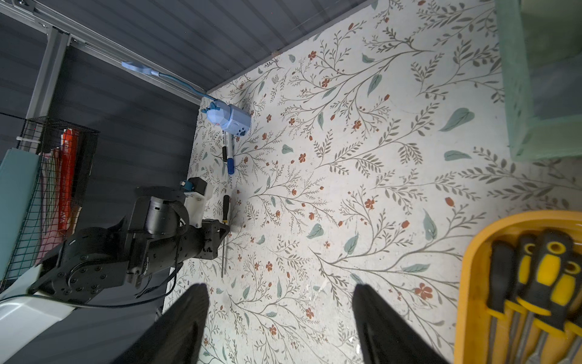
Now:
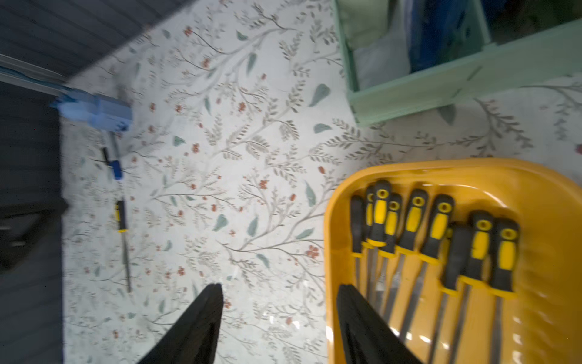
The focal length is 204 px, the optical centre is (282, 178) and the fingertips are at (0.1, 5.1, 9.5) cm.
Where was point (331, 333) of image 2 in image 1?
out of view
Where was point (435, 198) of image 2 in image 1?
out of view
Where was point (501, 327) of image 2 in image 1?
out of view
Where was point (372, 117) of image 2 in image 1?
[546, 151]
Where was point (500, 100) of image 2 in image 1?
out of view
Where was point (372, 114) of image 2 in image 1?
[548, 147]
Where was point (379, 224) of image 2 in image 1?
[544, 286]
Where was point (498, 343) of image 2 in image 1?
out of view
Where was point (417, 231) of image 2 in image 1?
out of view
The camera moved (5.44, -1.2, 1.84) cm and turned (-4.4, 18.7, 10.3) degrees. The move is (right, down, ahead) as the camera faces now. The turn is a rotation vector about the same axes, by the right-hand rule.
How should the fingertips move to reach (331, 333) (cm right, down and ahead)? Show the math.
Same point in image 1: out of view, so can't triangulate
Depth ≈ 18.6 cm
Right of the camera ≈ 4.5 cm
Down from the camera ≈ 13.2 cm
From the fingertips = (right, down, depth) − fingertips = (4.5, 13.2, 18.6) − (0.1, 5.1, 9.5) = (4.4, 8.1, 9.1) cm
Would the fingertips close on that exact spot? no
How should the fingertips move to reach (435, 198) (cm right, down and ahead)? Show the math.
Same point in image 1: out of view, so can't triangulate
Depth ≈ 19.9 cm
Right of the camera ≈ 15.1 cm
Down from the camera ≈ 1.8 cm
From the fingertips = (right, down, depth) − fingertips = (15.1, 1.8, 19.9) − (0.1, 5.1, 9.5) = (15.0, -3.3, 10.4) cm
Would the fingertips close on that exact spot? no
